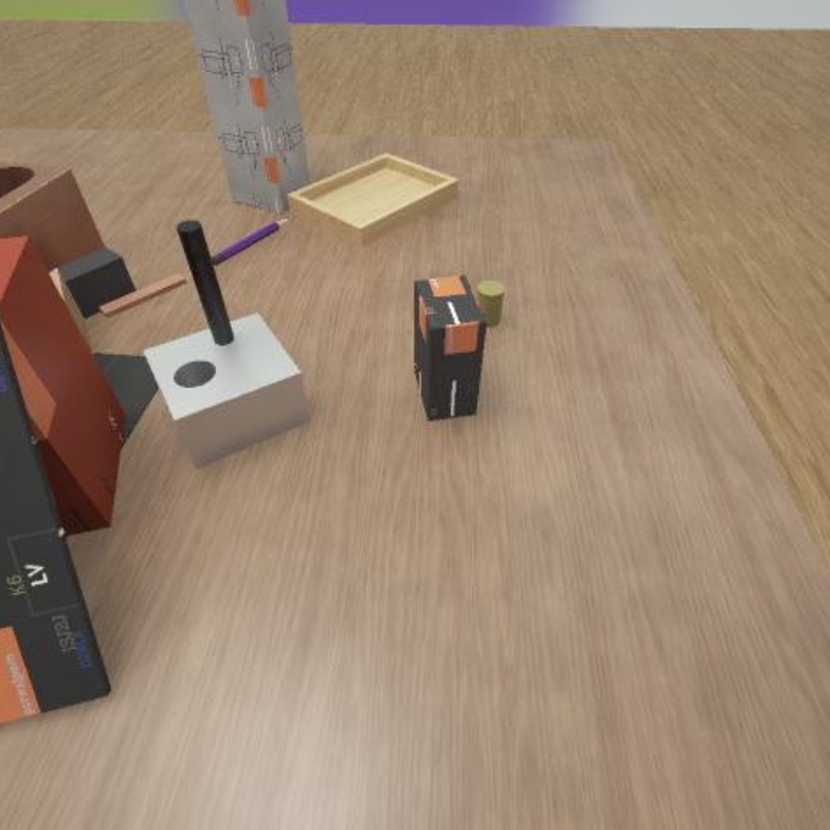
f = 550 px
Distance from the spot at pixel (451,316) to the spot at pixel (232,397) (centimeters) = 12.1
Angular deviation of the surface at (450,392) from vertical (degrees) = 0
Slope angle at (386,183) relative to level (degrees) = 0
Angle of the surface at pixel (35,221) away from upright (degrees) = 0
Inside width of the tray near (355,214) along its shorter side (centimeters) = 8.2
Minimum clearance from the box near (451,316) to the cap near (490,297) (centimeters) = 4.8
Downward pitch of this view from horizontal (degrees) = 46
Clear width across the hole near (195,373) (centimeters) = 2.2
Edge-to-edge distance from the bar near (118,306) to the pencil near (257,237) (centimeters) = 2.8
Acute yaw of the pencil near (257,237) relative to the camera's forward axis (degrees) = 34
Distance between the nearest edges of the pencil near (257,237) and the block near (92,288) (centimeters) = 6.2
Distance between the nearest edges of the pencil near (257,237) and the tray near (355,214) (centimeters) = 1.4
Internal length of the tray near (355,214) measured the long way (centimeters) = 11.6
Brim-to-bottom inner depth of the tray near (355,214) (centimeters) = 1.1
